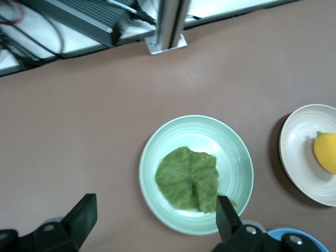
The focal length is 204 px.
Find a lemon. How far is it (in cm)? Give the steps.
Position in the image: (326, 151)
Endpoints: (324, 132), (324, 168)
Apparent span = 168 - 132 = 36 px
Physical span: about 7.1 cm
Depth = focal length * physical span / apparent span = 204 * 7.1 / 36 = 40.2 cm
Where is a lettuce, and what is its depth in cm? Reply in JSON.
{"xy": [186, 178], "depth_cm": 34.7}
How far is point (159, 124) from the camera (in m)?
0.39
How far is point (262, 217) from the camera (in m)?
0.37
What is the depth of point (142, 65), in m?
0.41
